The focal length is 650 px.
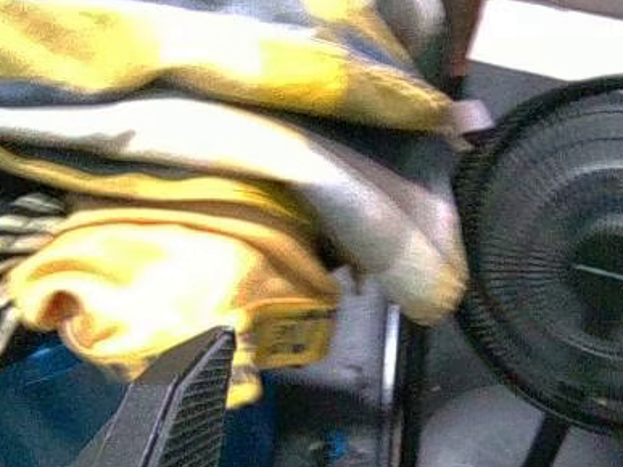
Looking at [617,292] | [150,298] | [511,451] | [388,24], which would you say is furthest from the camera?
[511,451]

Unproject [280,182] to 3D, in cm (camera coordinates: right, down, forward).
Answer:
(-1.1, -1.9, 25.2)

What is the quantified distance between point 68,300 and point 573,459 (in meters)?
0.87

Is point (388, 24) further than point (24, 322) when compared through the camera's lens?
Yes

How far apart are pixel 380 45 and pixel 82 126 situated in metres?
0.13

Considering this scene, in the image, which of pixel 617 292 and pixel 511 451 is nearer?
pixel 617 292

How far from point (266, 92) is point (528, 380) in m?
0.44

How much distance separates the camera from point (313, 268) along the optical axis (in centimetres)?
26.0

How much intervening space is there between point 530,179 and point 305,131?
357 mm

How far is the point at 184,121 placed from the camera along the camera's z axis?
0.24 metres

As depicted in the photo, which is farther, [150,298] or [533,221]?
[533,221]

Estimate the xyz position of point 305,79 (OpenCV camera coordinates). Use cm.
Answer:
(-0.2, -5.8, 25.1)

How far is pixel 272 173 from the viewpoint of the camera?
0.25m

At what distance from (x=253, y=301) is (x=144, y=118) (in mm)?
76

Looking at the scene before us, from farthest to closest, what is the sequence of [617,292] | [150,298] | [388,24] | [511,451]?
1. [511,451]
2. [617,292]
3. [388,24]
4. [150,298]

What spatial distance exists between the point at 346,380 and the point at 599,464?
0.54 meters

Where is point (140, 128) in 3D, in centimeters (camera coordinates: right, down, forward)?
(-5.9, -3.7, 23.6)

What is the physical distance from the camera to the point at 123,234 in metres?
0.24

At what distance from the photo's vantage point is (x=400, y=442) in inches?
21.41

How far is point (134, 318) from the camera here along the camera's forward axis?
0.739 feet

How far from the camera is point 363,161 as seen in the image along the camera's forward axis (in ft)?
0.91

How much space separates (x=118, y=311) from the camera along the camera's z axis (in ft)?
0.74

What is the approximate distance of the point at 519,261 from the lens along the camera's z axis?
58.5cm
